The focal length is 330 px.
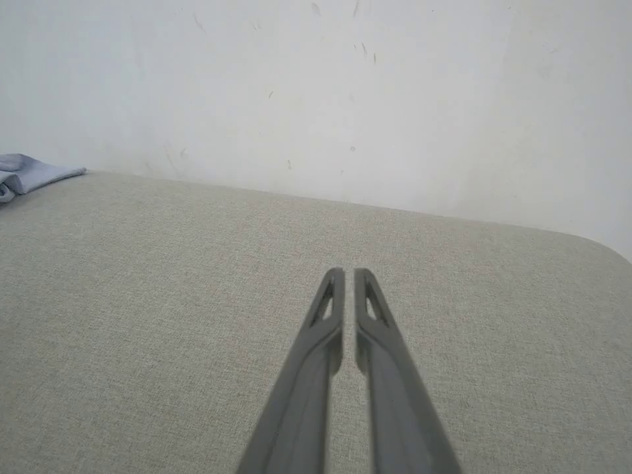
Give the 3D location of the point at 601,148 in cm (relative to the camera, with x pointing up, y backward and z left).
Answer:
(15.0, -48.9, -48.0)

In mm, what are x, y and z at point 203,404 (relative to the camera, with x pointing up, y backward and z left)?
(-117, -235, 79)

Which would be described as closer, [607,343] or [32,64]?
[607,343]

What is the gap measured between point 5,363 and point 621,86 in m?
0.800

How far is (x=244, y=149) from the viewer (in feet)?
2.175

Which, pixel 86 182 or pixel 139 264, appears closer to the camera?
pixel 139 264

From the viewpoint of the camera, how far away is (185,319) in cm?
29.0

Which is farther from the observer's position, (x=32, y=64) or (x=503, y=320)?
(x=32, y=64)

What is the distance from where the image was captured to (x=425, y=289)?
325 millimetres

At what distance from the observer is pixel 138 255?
36.1cm

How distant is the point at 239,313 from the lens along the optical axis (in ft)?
0.969

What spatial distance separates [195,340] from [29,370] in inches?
4.75

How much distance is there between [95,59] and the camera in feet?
2.087

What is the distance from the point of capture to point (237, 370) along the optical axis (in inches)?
9.92

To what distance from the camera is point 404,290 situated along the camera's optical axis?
1.055 ft

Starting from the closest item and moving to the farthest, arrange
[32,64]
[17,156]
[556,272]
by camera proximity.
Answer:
[556,272] → [17,156] → [32,64]

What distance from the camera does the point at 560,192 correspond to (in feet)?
1.791

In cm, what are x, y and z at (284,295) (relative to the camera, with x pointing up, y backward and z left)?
(-5.6, -31.2, 2.9)

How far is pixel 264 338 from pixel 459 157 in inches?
18.64

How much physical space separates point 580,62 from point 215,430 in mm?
644

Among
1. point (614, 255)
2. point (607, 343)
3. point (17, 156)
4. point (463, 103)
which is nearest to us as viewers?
point (607, 343)

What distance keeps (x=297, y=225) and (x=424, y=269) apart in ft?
0.558

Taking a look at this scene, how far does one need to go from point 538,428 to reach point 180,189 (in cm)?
53.2
